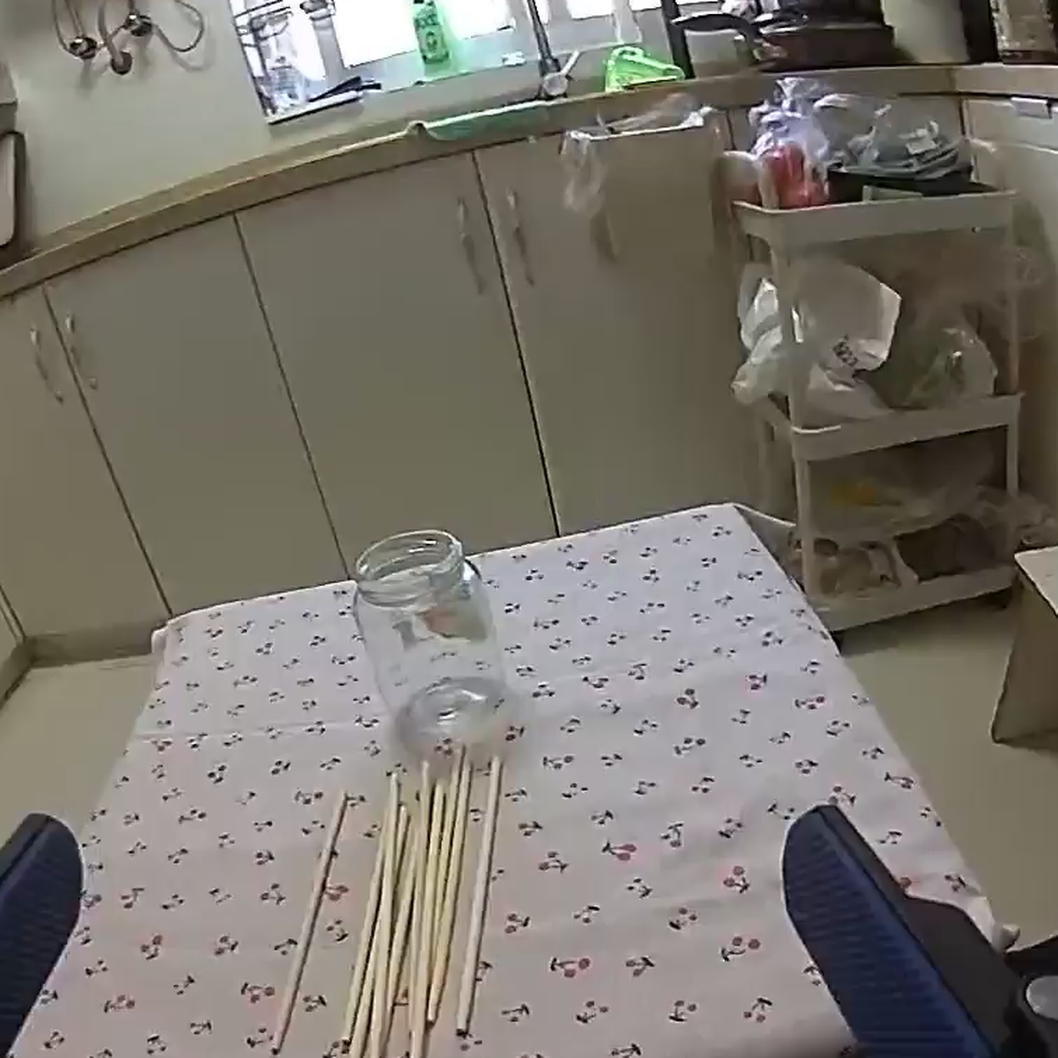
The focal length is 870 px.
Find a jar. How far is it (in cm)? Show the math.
Location: (422, 601)
Endpoints: (370, 660), (494, 619)
Span in pixels = √((494 - 370)² + (660 - 619)²) = 131 px
Real span ≈ 8.2 cm
Distance = focal length × real span / span in pixels = 870 × 8.2 / 131 = 54.5 cm
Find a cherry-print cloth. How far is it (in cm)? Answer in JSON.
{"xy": [655, 1019], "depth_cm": 33.4}
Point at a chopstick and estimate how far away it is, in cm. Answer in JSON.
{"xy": [344, 792], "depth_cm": 53.0}
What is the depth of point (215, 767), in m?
0.582
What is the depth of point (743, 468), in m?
1.300
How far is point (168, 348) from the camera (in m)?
1.330
